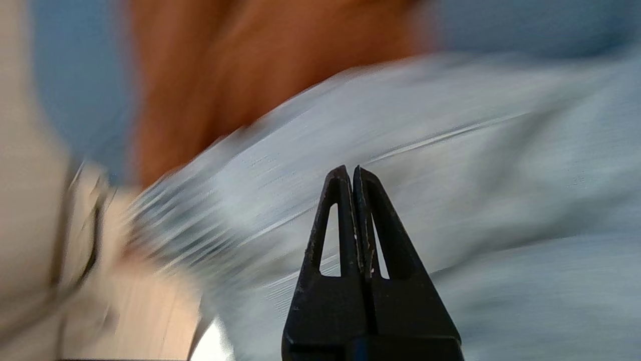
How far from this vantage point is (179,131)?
255mm

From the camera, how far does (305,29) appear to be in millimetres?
207

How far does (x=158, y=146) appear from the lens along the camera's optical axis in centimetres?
26.0

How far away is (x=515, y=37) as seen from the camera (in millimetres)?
188

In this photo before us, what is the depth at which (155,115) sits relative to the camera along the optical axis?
256mm

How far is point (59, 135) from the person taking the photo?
382 millimetres

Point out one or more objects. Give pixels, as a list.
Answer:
- pale cloth (450, 176)

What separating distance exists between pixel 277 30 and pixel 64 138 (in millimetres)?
325

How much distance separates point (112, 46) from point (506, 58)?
343mm

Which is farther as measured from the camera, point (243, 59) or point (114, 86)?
point (114, 86)

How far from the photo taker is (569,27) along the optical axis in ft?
0.58

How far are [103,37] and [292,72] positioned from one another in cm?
22.8

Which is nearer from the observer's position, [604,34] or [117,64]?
[604,34]

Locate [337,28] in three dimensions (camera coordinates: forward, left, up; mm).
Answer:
(203, -9, 96)

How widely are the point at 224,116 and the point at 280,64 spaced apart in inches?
2.40

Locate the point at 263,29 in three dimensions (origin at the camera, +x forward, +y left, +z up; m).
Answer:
(0.217, 0.040, 0.102)

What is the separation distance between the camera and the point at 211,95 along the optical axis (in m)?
0.24
